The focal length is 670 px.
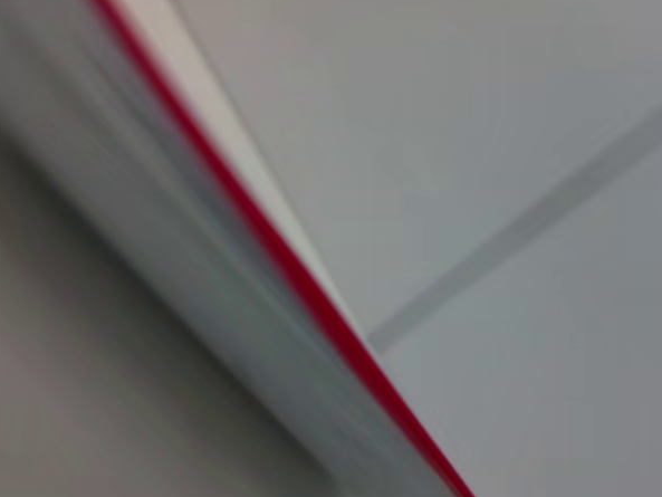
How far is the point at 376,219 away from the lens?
1.296ft

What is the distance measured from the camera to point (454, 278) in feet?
1.360

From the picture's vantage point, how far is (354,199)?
38.8 cm

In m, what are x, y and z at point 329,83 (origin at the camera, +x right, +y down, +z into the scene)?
(-0.001, -0.090, 0.367)

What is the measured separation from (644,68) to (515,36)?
85mm

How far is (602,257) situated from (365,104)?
0.180m

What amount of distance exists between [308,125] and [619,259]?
214 millimetres

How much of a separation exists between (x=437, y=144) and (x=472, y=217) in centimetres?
5.1

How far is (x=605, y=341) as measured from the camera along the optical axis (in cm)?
43.6

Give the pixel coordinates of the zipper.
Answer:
(310, 299)

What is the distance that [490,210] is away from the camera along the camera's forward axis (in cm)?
40.7

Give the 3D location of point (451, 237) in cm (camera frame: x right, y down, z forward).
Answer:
(7.3, -0.7, 40.7)

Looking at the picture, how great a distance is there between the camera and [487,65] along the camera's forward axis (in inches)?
15.05

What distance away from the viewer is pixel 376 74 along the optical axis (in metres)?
0.371

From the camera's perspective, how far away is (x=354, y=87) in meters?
0.370
